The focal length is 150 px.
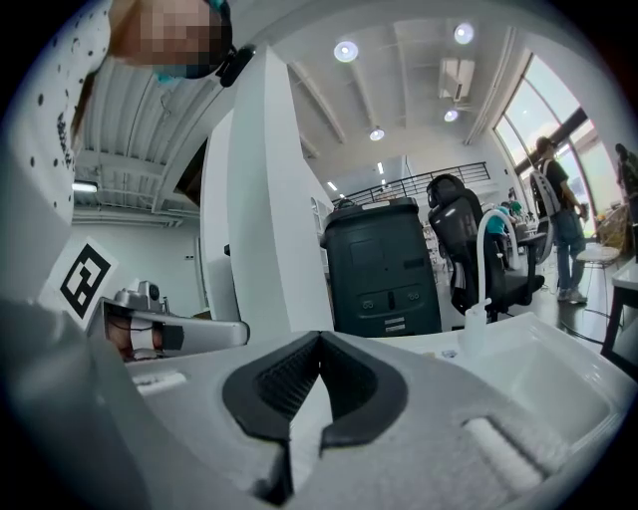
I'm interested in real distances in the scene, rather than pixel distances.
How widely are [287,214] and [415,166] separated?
6556 millimetres

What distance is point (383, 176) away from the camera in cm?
567.1

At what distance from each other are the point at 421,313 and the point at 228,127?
2.333m

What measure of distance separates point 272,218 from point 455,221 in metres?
0.917

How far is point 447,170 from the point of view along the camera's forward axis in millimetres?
4152

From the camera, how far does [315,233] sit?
0.557 m

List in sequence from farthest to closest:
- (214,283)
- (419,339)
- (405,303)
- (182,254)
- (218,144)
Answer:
(182,254) > (218,144) > (214,283) > (405,303) > (419,339)

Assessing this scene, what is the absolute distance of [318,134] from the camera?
187.38 inches

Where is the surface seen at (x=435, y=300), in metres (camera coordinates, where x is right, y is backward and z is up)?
(0.584, -0.650, -0.236)

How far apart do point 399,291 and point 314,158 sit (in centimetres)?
674.0

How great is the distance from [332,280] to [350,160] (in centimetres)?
624.5

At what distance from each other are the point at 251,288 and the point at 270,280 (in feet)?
0.267

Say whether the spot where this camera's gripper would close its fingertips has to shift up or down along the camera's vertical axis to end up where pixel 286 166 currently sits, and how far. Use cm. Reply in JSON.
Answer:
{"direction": "up", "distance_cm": 34.6}

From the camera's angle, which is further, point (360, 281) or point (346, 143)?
point (346, 143)

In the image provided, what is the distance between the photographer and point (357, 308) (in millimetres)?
697

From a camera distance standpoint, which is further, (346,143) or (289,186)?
(346,143)

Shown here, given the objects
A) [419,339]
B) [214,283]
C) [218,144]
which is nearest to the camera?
[419,339]

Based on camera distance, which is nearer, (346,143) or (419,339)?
(419,339)

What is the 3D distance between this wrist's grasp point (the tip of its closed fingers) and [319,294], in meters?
0.400

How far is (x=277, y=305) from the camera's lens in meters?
0.357

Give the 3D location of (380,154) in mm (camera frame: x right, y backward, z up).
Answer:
(2327, -5111, 3955)

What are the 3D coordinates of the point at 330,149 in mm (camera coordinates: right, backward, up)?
(363, -5413, 4272)

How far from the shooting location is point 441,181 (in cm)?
67.7

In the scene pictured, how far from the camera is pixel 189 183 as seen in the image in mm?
1786

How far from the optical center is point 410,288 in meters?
0.654

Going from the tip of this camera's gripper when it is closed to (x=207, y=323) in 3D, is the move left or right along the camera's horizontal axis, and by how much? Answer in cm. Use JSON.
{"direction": "left", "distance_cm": 9.2}

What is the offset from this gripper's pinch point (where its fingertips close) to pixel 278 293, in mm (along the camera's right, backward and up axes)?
(-98, -247, -42)
